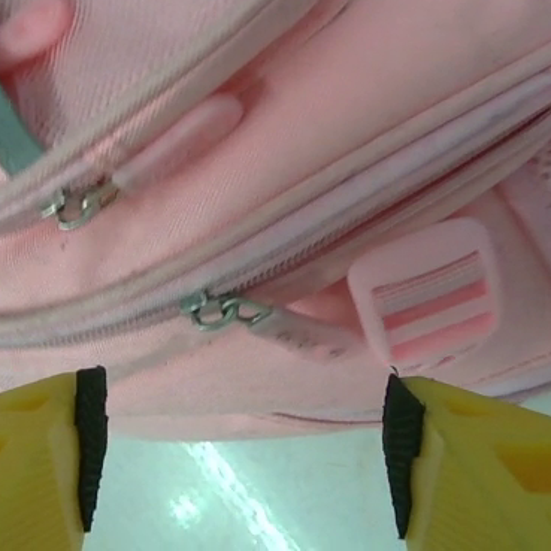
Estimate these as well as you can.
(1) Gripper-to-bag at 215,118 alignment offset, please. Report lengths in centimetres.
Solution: left: 0.7 cm and up: 3.0 cm
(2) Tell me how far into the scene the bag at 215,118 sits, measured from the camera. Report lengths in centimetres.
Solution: 12.5 cm
